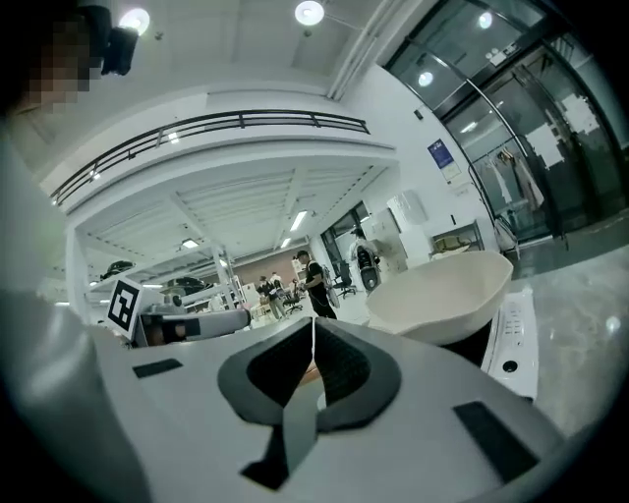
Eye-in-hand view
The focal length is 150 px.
Relative to the camera, pixel (249, 280) sits at a depth of 5.03 metres.
The estimated depth of pixel (436, 154) from the camera is 1.69 metres.
The real-world distance between pixel (259, 215) and pixel (390, 121) is approximately 3.35 metres.
How much farther pixel (259, 215) is than pixel (346, 173) from the camera: 0.45 metres.
